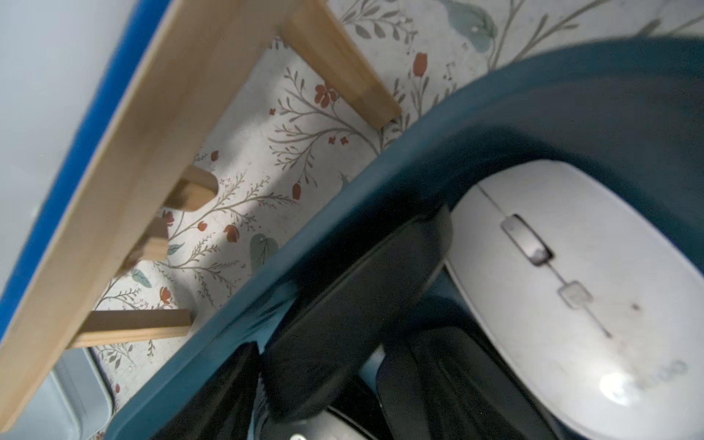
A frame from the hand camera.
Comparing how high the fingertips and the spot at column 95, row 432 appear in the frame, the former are higher.
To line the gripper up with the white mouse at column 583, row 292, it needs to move 7 cm right.
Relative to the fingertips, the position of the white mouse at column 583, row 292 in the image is higher.
